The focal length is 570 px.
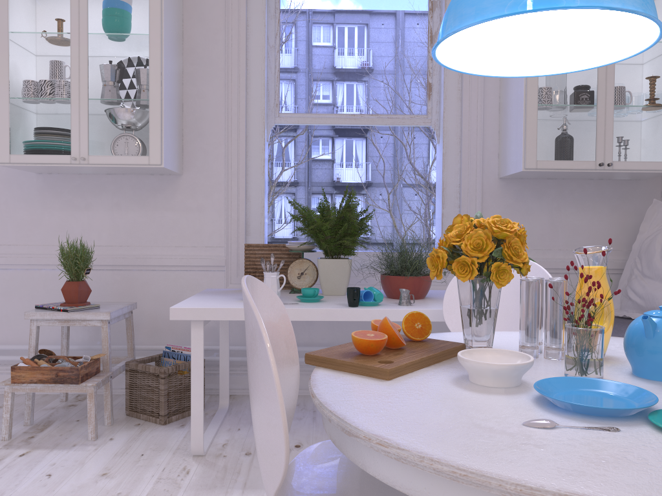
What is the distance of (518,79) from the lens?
2.95 meters

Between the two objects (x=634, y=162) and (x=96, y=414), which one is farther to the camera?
(x=634, y=162)

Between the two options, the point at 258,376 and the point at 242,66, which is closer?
the point at 258,376

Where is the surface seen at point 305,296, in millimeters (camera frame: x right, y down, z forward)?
(-110, 210, 2462)

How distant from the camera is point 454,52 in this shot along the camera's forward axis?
66.8 inches

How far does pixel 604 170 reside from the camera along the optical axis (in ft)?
9.50

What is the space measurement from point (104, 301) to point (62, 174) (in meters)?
0.78

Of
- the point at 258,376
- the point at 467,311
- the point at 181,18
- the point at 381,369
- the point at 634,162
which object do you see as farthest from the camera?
the point at 181,18

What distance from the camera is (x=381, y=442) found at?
2.68ft

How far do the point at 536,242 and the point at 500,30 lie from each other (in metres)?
1.80

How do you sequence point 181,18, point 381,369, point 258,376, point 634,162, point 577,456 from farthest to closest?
point 181,18, point 634,162, point 381,369, point 258,376, point 577,456

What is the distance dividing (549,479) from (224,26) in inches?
121

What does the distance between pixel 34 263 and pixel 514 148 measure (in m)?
2.70

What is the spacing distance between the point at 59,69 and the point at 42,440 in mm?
1752

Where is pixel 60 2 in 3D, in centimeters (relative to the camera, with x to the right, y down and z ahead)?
(-133, -121, 281)

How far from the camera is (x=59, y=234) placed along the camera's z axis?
10.6ft

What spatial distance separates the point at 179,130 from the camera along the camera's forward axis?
3.16 meters

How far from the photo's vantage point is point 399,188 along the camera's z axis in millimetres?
6609

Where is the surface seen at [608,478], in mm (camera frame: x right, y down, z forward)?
(337, 279, 695)

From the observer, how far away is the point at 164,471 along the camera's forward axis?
2.19 m

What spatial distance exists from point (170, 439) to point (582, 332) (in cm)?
195

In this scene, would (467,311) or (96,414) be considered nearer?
(467,311)

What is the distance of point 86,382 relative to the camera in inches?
98.5
